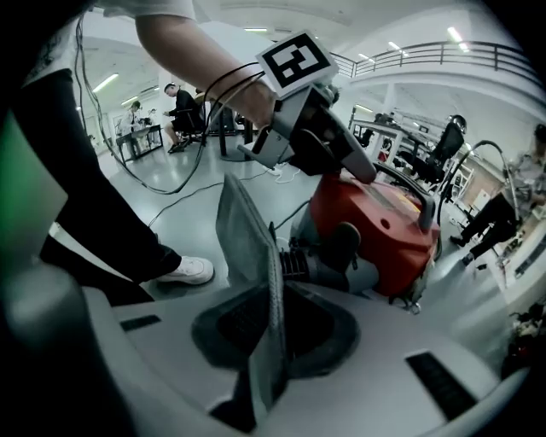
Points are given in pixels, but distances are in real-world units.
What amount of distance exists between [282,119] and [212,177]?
1.17 metres

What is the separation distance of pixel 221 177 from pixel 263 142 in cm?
108.8

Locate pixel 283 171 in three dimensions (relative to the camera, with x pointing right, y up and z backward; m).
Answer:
(0.043, 0.493, -1.304)

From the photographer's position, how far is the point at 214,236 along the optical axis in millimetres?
616

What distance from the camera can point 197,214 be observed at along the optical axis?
71.2 cm

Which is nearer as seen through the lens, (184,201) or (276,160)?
(276,160)

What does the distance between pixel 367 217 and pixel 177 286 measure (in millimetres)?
671

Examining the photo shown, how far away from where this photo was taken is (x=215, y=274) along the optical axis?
488mm

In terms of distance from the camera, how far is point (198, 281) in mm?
433

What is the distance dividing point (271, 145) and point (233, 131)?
3672 mm

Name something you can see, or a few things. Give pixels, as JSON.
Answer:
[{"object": "grey dust bag", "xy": [248, 255]}]

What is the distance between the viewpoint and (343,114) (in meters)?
5.20

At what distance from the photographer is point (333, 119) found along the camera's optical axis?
0.12 metres

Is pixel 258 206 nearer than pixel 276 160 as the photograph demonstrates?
No

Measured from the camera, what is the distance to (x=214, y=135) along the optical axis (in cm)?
267.7

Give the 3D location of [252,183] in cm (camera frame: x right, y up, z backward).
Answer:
(-23.2, 29.2, -104.2)

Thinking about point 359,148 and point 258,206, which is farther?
point 258,206

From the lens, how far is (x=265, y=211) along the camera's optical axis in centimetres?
79.7
